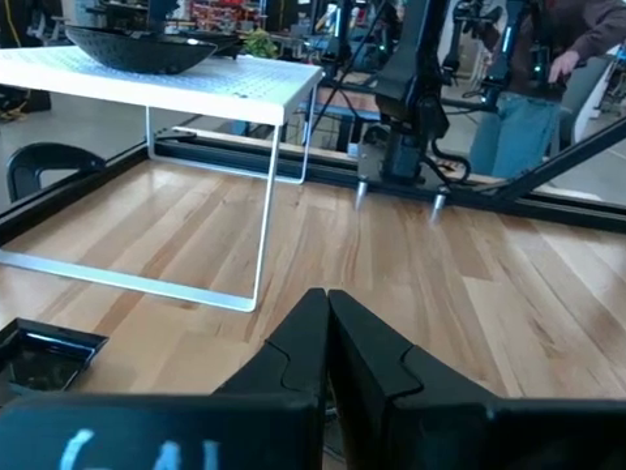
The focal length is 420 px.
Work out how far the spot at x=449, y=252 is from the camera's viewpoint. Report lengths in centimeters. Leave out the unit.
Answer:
46.6
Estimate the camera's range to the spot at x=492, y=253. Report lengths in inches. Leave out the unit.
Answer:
18.8
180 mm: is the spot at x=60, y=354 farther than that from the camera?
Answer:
yes
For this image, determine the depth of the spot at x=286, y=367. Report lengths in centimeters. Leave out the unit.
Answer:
6.4
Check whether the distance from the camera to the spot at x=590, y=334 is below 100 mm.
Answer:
no
